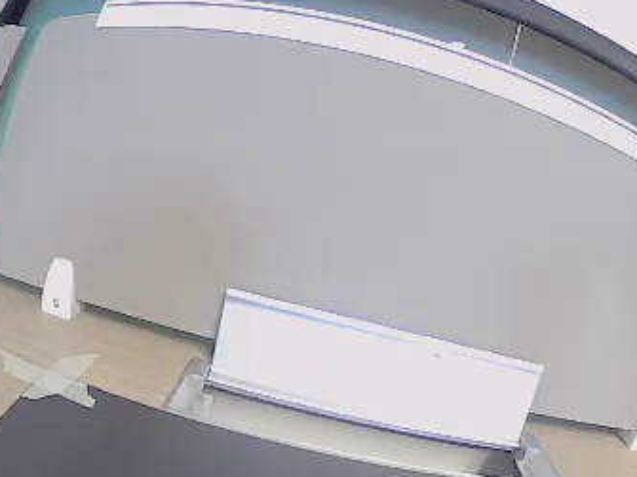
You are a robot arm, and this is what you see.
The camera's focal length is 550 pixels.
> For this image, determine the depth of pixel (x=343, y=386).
485 mm
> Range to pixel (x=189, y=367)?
469 mm
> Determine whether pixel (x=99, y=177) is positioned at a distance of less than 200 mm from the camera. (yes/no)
no
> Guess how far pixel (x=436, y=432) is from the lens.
487 mm
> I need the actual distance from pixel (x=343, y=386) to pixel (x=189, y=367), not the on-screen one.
144 mm
